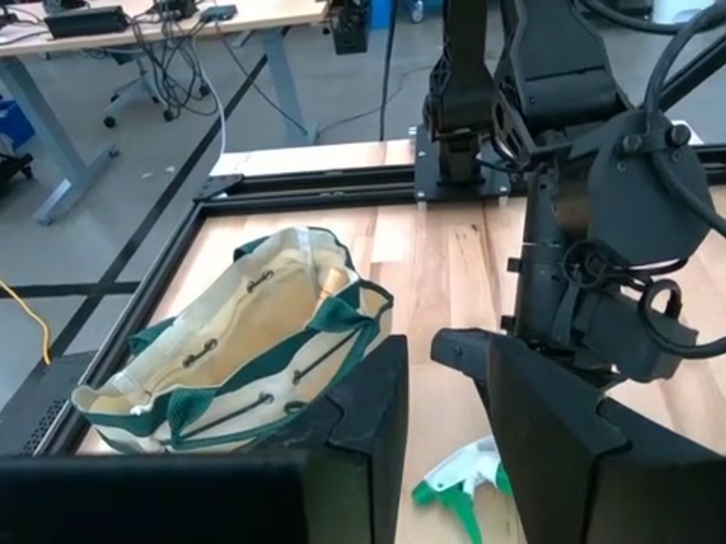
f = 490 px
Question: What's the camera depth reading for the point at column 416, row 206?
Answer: 0.66 meters

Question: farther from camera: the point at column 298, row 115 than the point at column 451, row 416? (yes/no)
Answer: Yes

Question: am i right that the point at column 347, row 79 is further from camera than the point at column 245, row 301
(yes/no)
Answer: Yes

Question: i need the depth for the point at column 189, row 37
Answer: 1.77 meters

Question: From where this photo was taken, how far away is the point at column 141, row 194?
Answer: 2.55 meters

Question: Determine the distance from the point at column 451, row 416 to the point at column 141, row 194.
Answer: 2.48 meters

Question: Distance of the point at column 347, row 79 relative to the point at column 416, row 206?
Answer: 2.81 meters

